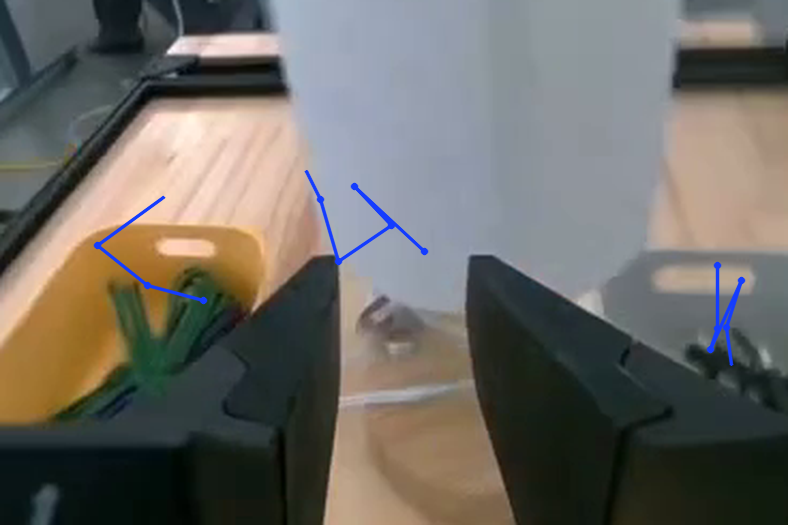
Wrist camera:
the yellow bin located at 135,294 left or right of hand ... left
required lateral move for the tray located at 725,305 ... right
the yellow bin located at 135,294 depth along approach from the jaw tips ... 33.6 centimetres
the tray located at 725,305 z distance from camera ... 43.4 centimetres
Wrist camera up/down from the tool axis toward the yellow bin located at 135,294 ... down
